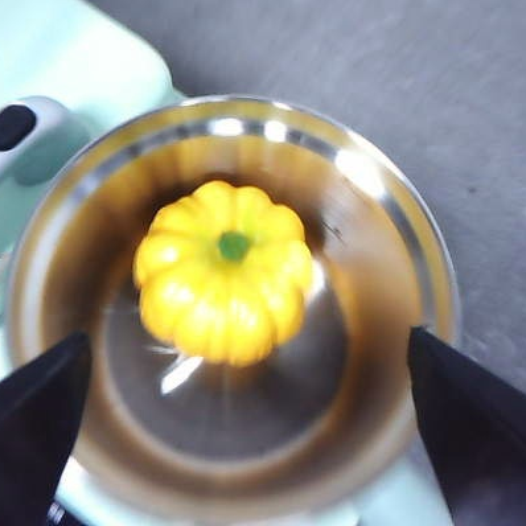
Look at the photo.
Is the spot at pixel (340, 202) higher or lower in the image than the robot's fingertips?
Higher.
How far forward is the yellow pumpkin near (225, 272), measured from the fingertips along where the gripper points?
About 0.114 m.
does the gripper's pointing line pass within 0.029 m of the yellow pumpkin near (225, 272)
No.
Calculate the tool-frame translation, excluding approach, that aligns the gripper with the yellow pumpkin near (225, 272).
Left: 0.010 m; down: 0.041 m.
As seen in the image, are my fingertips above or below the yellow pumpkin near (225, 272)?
Below.
